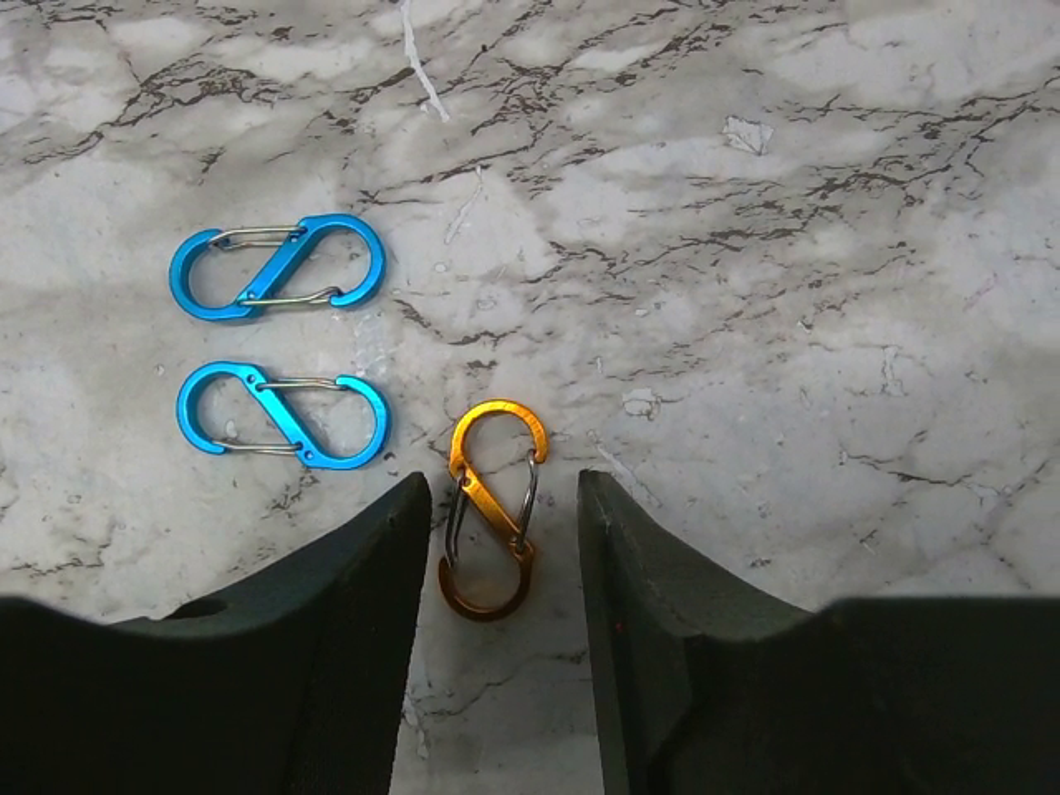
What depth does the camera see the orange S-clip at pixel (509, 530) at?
Around 15.2 centimeters.
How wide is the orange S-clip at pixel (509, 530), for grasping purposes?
Around 1.8 centimeters.
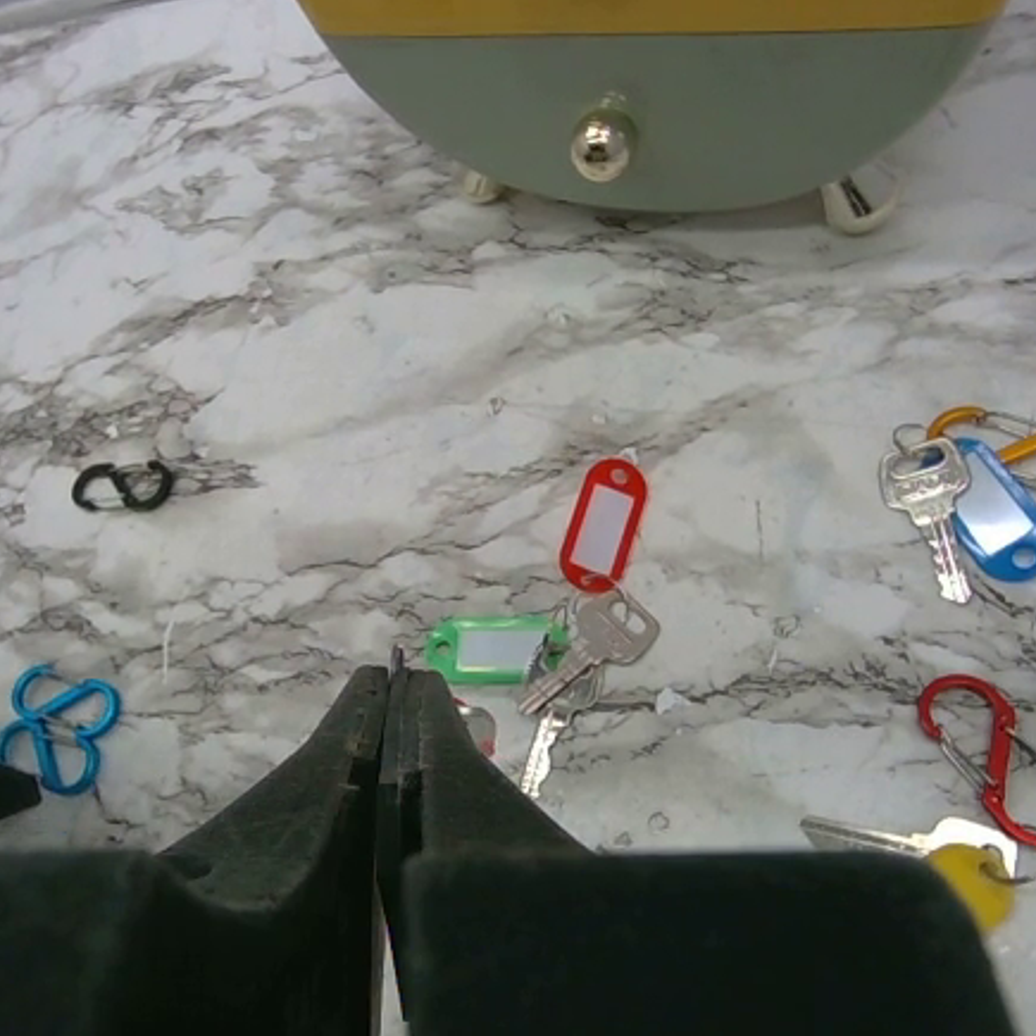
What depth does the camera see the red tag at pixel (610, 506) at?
Around 32.0 centimeters.
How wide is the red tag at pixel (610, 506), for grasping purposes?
Around 2.2 centimeters.
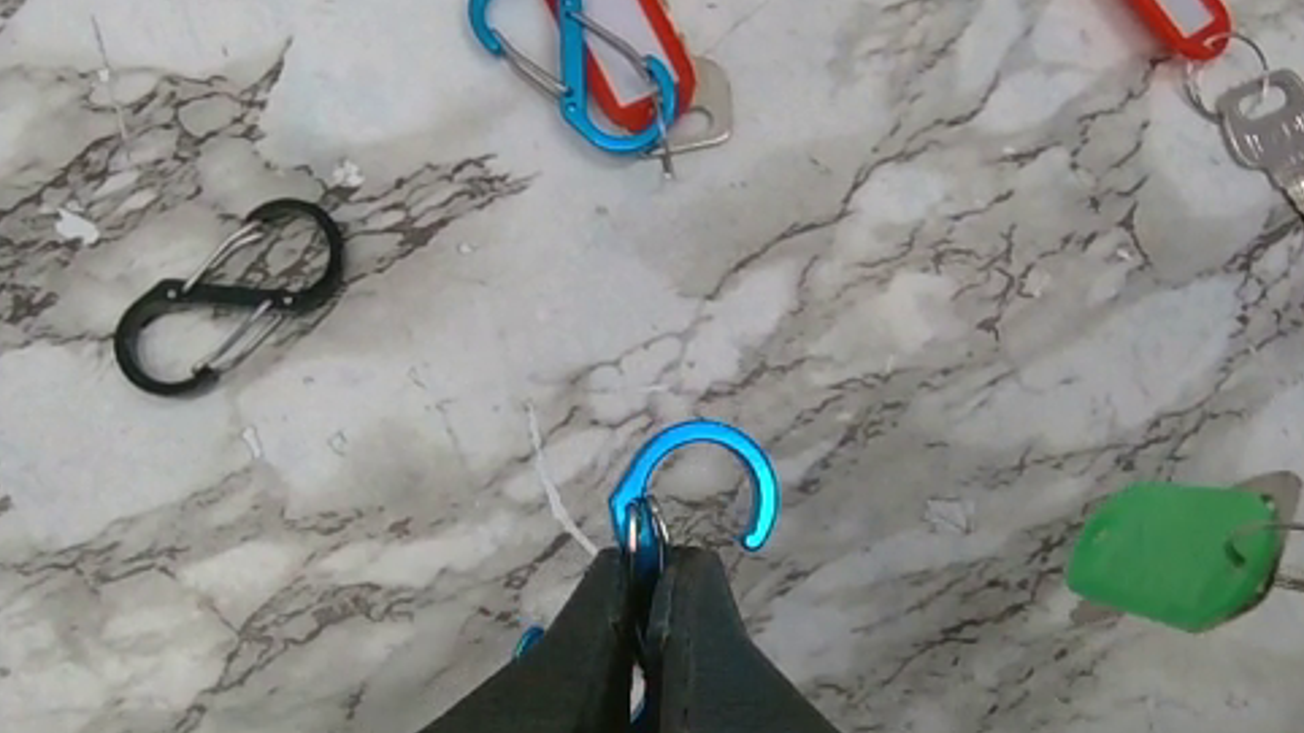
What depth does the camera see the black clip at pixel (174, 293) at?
Around 21.1 centimeters.
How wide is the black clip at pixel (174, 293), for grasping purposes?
Around 2.0 centimeters.
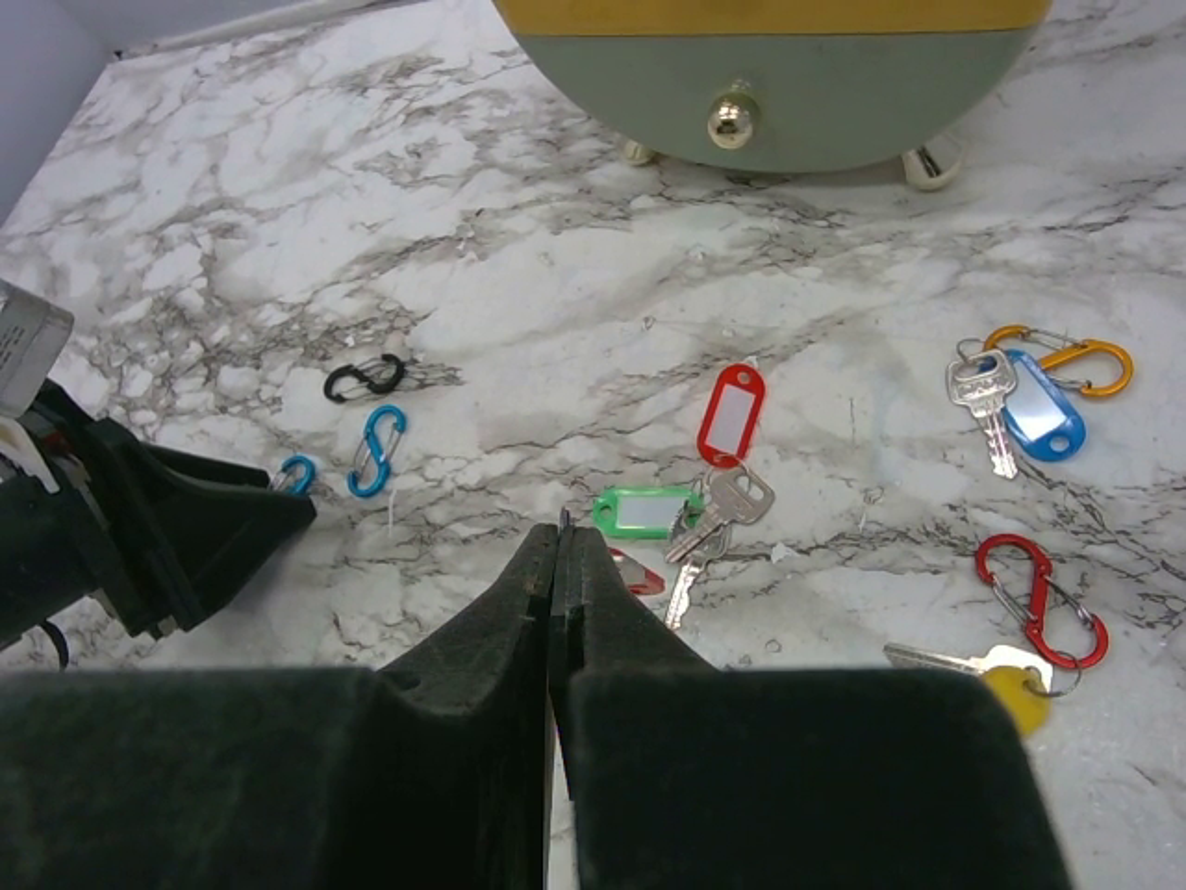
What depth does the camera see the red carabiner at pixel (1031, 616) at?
Around 24.7 centimeters.
